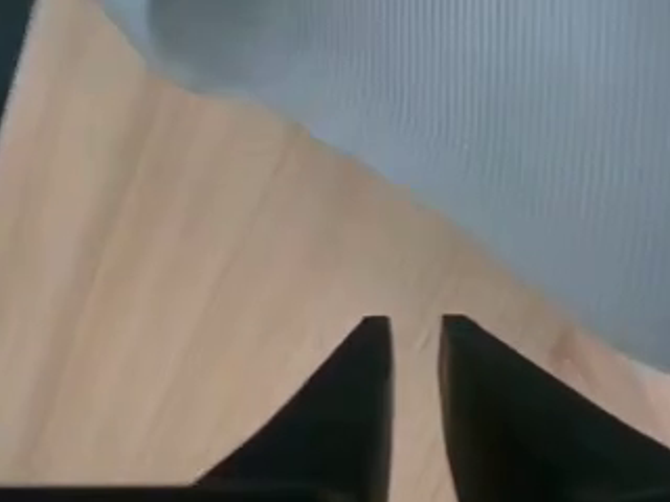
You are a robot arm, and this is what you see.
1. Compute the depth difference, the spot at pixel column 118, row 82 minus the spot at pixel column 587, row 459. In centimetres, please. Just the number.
15.2
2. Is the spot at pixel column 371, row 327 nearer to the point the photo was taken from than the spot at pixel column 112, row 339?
Yes
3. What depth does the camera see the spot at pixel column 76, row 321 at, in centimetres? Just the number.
23.6
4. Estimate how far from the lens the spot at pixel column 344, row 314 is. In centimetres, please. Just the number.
18.3
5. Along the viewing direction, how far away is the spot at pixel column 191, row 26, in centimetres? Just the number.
13.6
